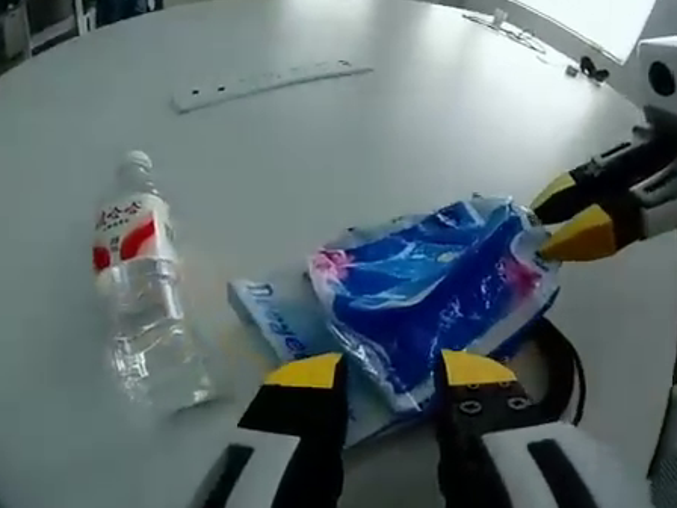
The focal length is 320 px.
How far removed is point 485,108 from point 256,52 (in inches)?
14.56

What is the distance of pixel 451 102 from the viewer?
15.61 inches

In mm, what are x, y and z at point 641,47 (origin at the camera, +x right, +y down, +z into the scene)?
(1835, -1242, 947)

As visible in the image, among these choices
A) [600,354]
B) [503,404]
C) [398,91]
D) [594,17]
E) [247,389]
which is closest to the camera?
[503,404]

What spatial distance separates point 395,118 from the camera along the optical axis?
0.339 metres

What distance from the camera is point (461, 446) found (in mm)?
64

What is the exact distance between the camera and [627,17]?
3.003ft

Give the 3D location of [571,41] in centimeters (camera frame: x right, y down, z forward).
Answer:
(152.3, -140.6, 133.5)

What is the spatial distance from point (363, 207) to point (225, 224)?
0.108 metres

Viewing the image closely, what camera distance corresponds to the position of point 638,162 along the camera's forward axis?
135 mm

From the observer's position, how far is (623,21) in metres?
0.963

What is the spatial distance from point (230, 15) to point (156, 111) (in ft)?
1.391

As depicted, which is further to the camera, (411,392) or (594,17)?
(594,17)

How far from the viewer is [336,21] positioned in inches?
22.20

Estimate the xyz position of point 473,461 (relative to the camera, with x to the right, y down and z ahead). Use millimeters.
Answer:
(29, 51, 59)

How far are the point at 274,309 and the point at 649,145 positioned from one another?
262mm

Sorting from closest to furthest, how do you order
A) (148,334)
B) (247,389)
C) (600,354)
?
(148,334) < (247,389) < (600,354)

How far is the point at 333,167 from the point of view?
0.274 metres

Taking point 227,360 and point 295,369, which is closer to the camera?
point 295,369

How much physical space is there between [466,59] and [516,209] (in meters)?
0.572

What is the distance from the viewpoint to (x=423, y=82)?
421 millimetres

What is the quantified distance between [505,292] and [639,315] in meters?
0.229

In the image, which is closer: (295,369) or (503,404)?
(503,404)
